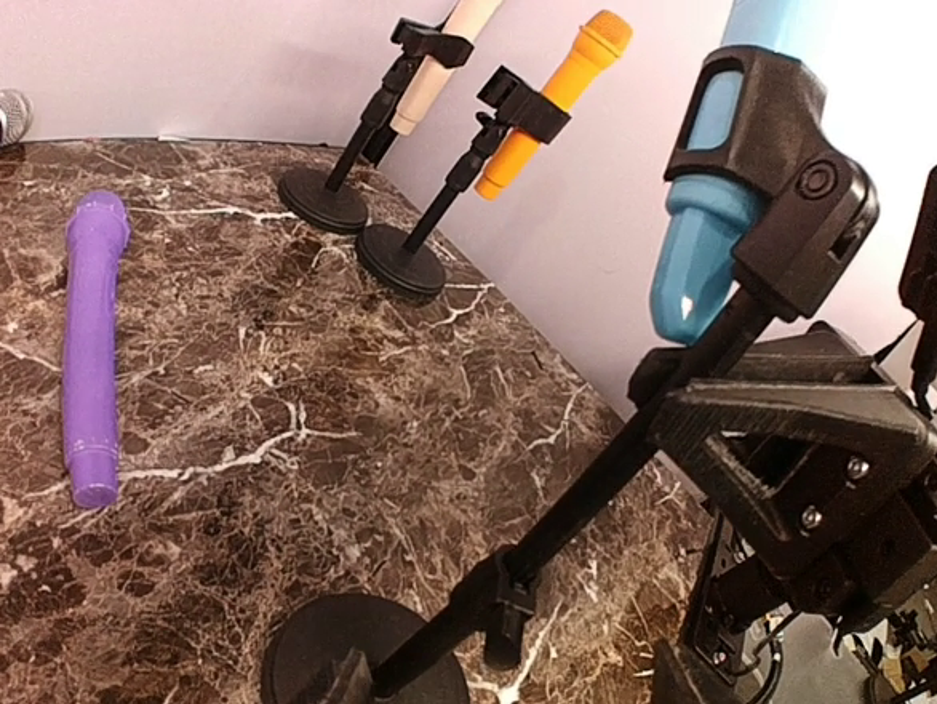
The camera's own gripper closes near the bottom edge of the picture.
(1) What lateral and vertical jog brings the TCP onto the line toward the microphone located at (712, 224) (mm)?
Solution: Right 54 mm, then up 71 mm.
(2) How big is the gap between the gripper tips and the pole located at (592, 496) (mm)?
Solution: Roughly 71 mm.
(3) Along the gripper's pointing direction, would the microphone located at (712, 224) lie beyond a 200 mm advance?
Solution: No.
